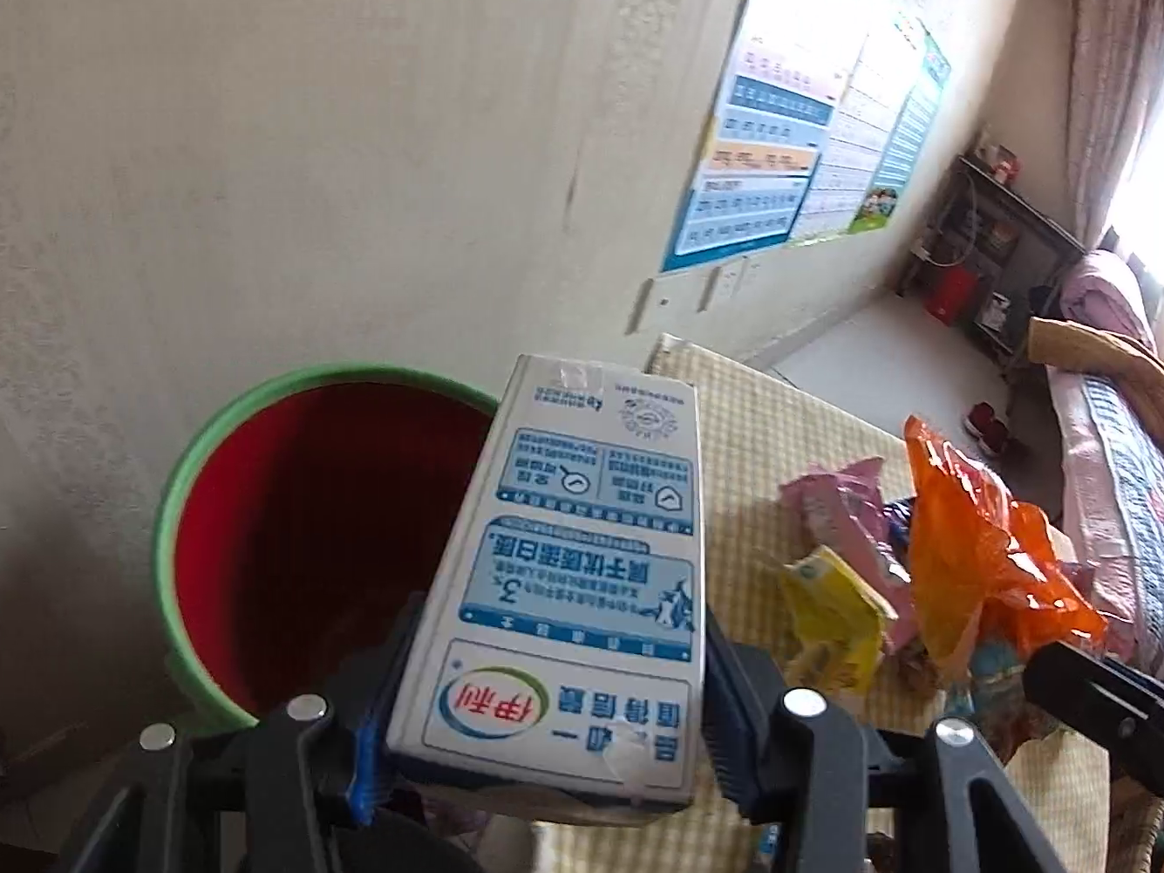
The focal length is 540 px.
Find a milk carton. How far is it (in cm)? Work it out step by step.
Position in the image: (561, 583)
Endpoints: (444, 553), (704, 604)
Size in the image = sqrt((704 - 444)^2 + (604 - 553)^2) = 265 px
True size: about 5.0 cm
Distance = focal length * true size / size in the image = 540 * 5.0 / 265 = 10.2 cm
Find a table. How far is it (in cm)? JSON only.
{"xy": [753, 443], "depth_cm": 39.7}
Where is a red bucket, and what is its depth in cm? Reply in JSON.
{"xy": [317, 548], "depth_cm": 40.1}
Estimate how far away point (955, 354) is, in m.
1.734
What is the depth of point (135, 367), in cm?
28.5
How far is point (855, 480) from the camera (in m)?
0.316
